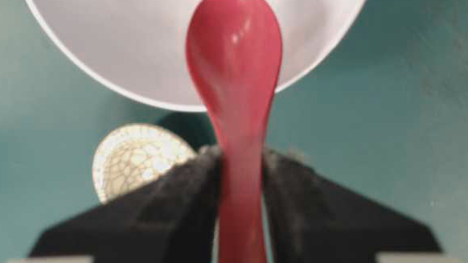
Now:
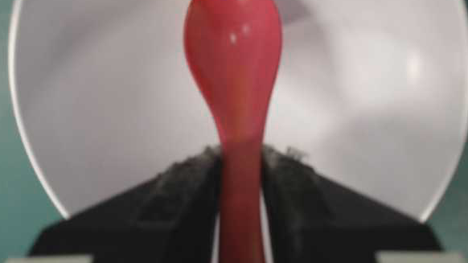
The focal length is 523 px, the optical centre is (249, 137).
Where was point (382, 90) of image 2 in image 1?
out of view
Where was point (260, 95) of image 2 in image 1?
moved
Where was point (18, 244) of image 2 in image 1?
[27, 78]
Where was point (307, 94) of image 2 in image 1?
out of view
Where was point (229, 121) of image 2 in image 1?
moved
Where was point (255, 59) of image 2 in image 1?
moved
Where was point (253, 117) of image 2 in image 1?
moved
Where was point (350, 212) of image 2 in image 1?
on the gripper
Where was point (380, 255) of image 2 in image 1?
on the gripper
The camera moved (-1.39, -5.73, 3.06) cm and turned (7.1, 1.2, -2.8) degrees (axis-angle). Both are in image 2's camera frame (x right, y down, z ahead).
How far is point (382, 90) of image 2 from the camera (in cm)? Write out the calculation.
Same point in image 1: out of view, so can't triangulate
Estimated depth: about 19.3 cm
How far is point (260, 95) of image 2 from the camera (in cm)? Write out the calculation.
Same point in image 1: it moved, so can't triangulate
Estimated depth: about 17.3 cm
